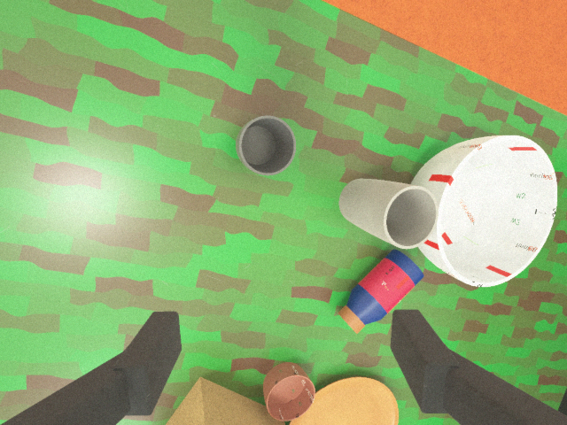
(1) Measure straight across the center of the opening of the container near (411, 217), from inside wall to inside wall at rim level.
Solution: Approximately 51 mm.
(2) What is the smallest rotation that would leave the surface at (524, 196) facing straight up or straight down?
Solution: Approximately 80 degrees.
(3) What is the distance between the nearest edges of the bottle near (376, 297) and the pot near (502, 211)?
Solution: Approximately 14 mm.
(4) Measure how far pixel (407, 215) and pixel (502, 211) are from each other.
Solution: Approximately 161 mm.
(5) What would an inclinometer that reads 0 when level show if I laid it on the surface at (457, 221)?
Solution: Approximately 0 degrees.
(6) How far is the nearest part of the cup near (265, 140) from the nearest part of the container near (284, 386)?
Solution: Approximately 222 mm.
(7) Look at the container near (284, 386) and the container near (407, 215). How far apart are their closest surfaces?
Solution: Approximately 174 mm.
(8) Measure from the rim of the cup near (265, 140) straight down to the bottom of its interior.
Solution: Approximately 42 mm.
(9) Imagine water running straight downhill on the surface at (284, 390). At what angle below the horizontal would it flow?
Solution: Approximately 0 degrees.
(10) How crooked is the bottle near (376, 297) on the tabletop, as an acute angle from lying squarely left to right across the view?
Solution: Approximately 40 degrees.
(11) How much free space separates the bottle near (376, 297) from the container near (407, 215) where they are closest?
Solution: Approximately 41 mm.
